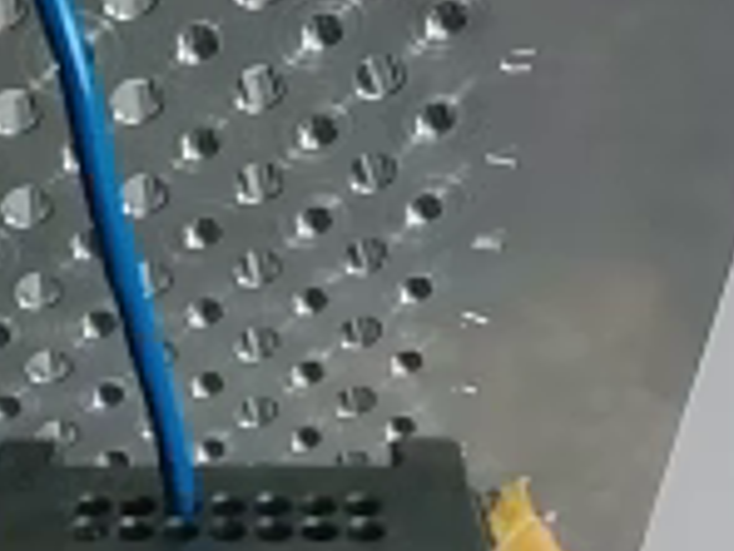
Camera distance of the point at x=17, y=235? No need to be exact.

Approx. 26 cm

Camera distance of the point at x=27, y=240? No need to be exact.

Approx. 26 cm

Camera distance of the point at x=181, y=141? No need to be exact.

Approx. 25 cm

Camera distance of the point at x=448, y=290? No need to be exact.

Approx. 29 cm

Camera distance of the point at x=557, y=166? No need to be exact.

Approx. 27 cm

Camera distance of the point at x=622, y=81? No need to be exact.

Approx. 26 cm

